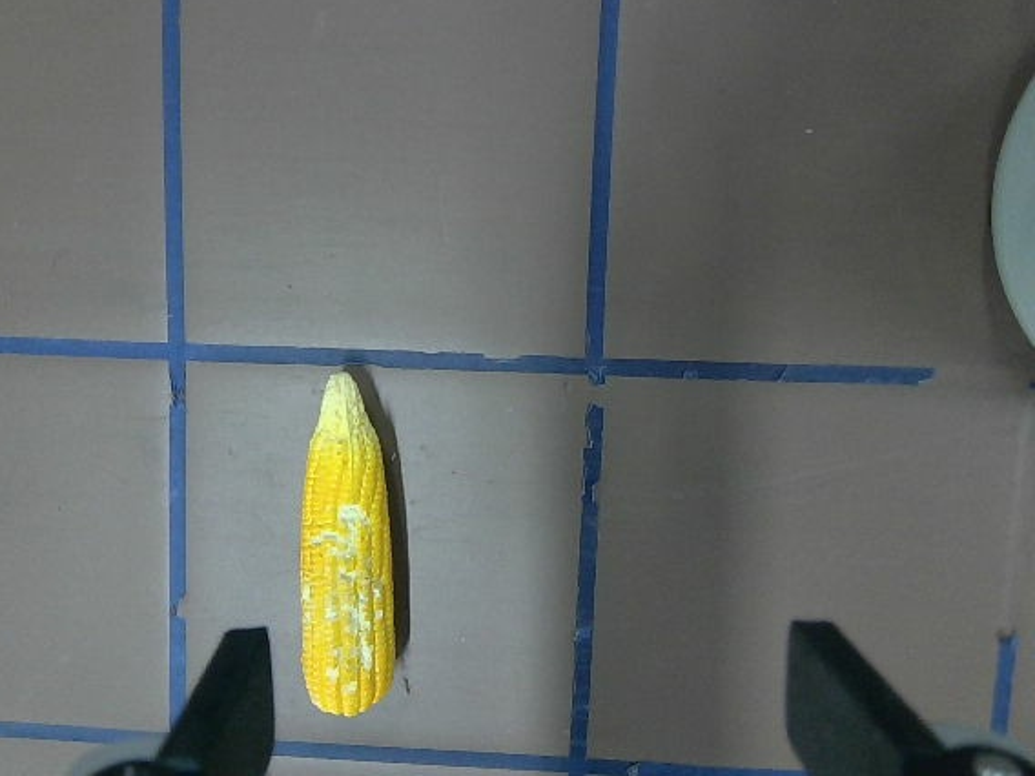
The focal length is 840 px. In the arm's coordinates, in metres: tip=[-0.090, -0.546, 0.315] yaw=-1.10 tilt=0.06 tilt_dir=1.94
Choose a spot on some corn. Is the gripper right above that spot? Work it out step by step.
Corn: at (348, 616)
Going straight down, the gripper lands at: (511, 386)
Gap right in the picture ≈ -0.089 m
Gap up in the picture ≈ -0.122 m
Picture right, in the arm's axes = (cos(yaw), sin(yaw)) = (cos(-1.10), sin(-1.10)) = (0.454, -0.891)
Picture up, in the arm's axes = (-sin(yaw), cos(yaw)) = (0.891, 0.454)
Move = gap right * picture right + gap up * picture up = -0.089 * (0.454, -0.891) + (-0.122) * (0.891, 0.454) = (-0.149, 0.024) m
New position = tip + move = (-0.090, -0.546) + (-0.149, 0.024) = (-0.239, -0.522) m
Distance to move = sqrt((-0.149)^2 + 0.024^2) = 0.151 m
Lined up (within 0.02 m)? 0.151 >= 0.02, so no
